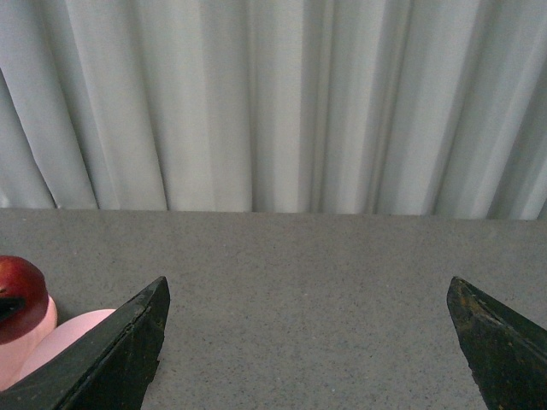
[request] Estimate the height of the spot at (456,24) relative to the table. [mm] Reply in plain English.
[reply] The spot at (456,24) is 345 millimetres above the table.
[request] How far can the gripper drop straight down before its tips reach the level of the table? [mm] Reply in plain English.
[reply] The tool tip's height over the table is 295 millimetres.
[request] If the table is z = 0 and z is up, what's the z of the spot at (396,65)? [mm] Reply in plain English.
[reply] Measured up from the table, the spot at (396,65) is at 279 millimetres.
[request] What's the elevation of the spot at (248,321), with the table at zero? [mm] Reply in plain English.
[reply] Measured up from the table, the spot at (248,321) is at 0 millimetres.
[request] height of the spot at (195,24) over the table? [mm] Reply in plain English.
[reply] Measured up from the table, the spot at (195,24) is at 341 millimetres.
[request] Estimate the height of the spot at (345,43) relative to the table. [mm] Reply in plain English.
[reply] The spot at (345,43) is 313 millimetres above the table.
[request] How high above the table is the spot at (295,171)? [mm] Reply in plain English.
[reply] The spot at (295,171) is 91 millimetres above the table.
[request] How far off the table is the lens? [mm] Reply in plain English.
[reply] The camera is 366 millimetres above the table.
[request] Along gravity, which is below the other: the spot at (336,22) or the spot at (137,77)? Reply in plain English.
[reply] Of the spot at (336,22) and the spot at (137,77), the spot at (137,77) is lower.
